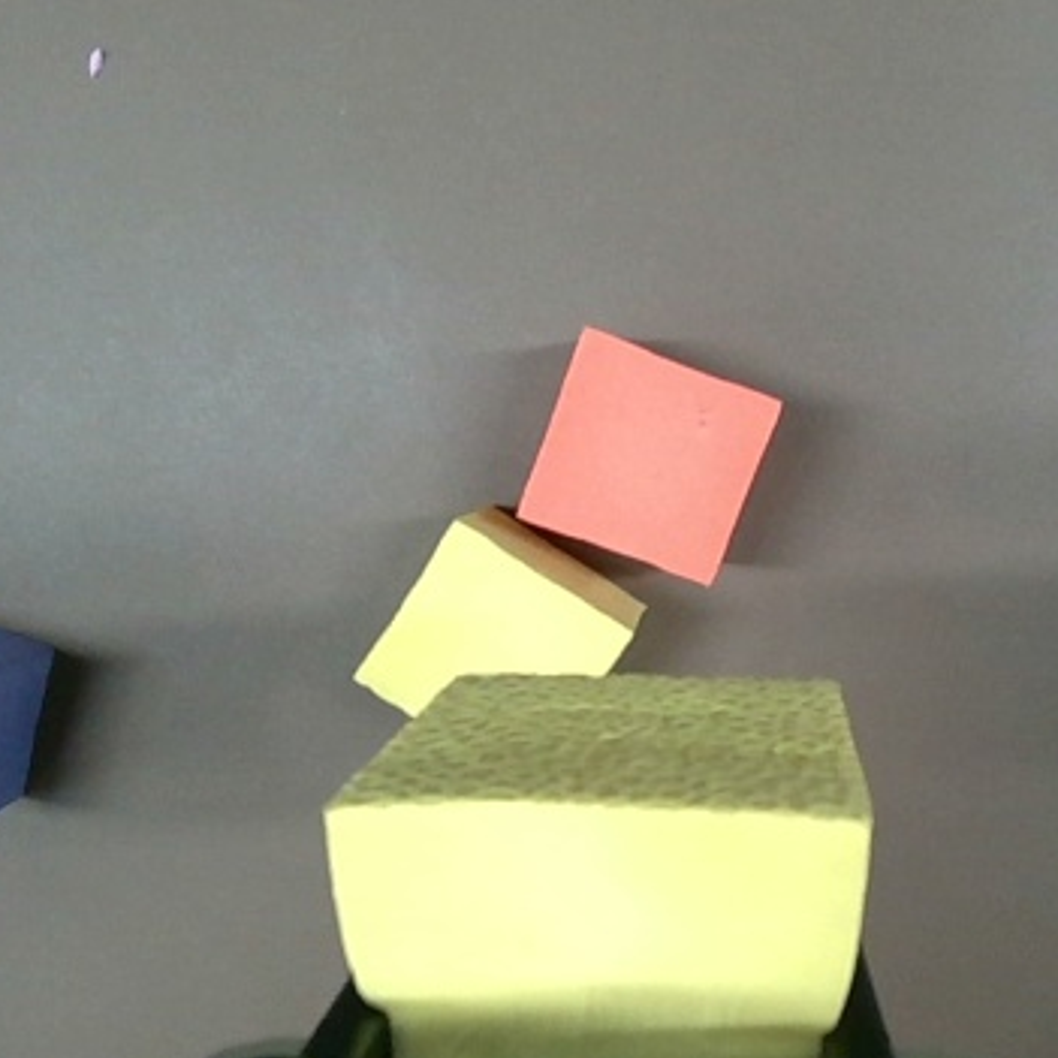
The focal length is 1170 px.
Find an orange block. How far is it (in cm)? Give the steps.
Location: (652, 450)
Opposite edges: (552, 422), (744, 492)
Size in the image = √((744 - 552)² + (492 - 422)²) = 204 px
True size ≈ 6.0 cm
Depth = focal length · true size / size in the image = 1170 · 6.0 / 204 = 34.4 cm
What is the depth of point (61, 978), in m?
0.43
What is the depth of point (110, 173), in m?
0.39
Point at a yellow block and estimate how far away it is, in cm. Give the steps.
Location: (604, 875)
Opposite edges: (360, 985), (848, 985)
Size in the image = 848 - 360 = 488 px
True size ≈ 5.4 cm
Depth = focal length · true size / size in the image = 1170 · 5.4 / 488 = 12.9 cm
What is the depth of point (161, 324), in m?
0.40
